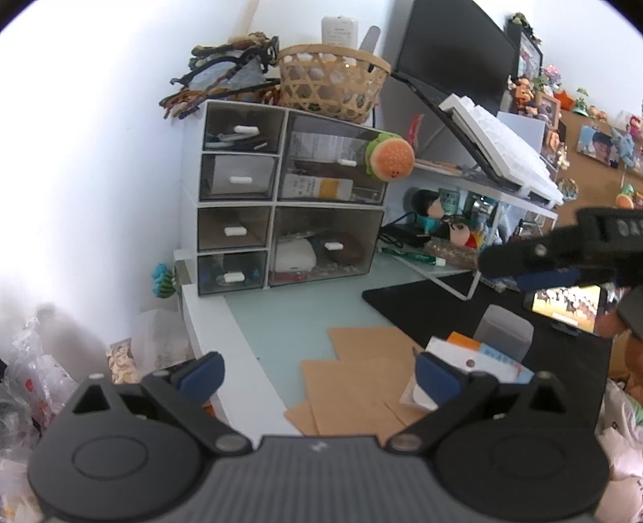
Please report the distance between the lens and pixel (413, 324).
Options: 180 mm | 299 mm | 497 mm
299 mm
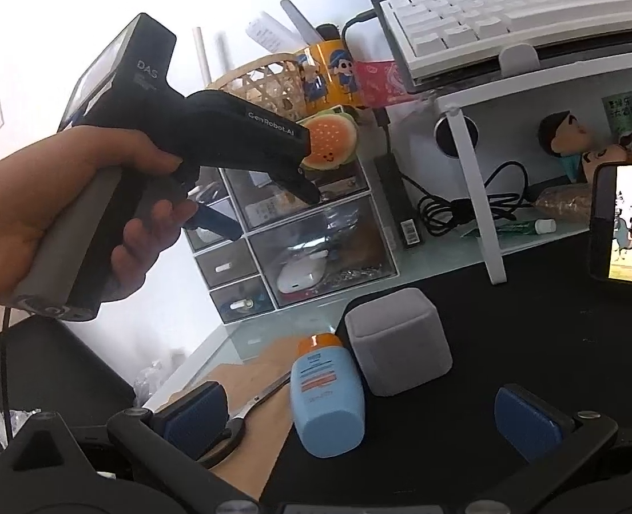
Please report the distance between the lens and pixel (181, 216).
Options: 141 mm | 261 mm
261 mm
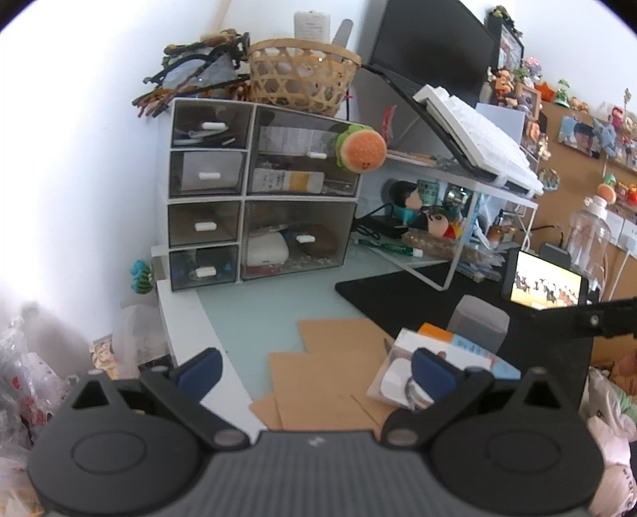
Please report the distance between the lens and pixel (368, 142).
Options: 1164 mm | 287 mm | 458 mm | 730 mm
287 mm
